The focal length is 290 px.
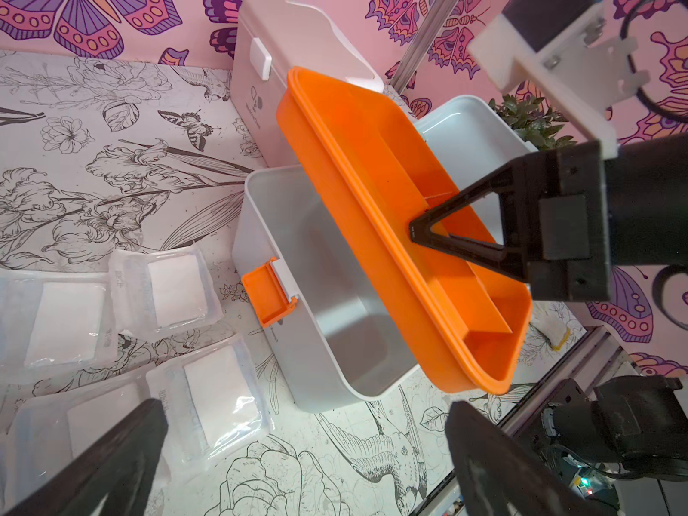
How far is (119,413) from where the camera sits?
0.756 ft

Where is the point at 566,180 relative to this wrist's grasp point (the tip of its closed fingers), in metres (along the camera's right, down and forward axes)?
(0.108, -0.081, 0.044)

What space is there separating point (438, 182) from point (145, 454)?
28.7 centimetres

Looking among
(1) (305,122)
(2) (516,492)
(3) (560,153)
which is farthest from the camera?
(1) (305,122)

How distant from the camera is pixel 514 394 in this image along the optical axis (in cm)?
46.4

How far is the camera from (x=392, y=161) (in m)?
0.248

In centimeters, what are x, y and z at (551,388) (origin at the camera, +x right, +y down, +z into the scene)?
(32.1, 19.1, 50.4)

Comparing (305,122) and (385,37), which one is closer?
(305,122)

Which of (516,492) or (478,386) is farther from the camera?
(478,386)

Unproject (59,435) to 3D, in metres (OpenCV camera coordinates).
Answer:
(-0.226, 0.132, 0.203)

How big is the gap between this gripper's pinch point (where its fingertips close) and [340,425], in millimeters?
258

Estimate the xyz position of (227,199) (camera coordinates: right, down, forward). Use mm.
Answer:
(-169, -78, 396)

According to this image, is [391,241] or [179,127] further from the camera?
[179,127]

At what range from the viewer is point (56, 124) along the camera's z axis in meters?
0.329

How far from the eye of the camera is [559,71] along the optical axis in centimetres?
15.6

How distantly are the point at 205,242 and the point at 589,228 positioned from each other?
13.85 inches

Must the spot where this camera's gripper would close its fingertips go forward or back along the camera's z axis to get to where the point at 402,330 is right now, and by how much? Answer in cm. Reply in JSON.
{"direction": "forward", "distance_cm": 8.3}

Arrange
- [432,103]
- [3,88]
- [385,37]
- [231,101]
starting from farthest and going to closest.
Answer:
[432,103] > [385,37] > [231,101] > [3,88]

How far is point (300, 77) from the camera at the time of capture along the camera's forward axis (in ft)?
0.629

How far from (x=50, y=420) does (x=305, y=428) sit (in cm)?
21.9

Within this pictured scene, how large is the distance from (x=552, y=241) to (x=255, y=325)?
0.930 feet

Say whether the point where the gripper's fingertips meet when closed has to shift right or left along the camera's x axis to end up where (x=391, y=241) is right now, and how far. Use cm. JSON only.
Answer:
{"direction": "right", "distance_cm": 3.7}

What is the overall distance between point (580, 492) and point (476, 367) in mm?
427

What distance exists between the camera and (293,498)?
27.0 cm

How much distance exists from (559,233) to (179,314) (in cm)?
31.9

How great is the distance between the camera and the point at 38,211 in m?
0.274

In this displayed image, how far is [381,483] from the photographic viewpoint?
31.3cm
